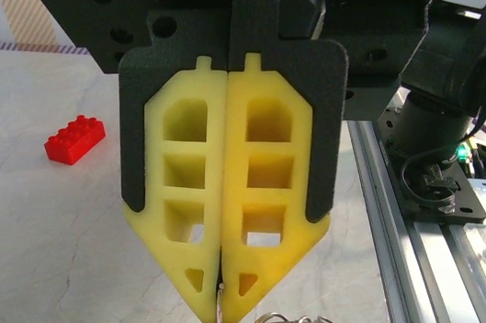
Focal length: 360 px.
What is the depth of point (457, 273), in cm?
27.8
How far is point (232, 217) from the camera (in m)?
0.085
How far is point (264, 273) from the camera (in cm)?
8.7
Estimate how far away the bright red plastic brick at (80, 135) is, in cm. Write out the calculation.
True size ~ 6.9 cm
Edge pixels: (49, 159), (100, 121)
Size in pixels = sqrt((100 - 49)**2 + (159 - 121)**2) = 64 px
Depth = focal length * true size / size in pixels = 360 * 6.9 / 64 = 38.8 cm
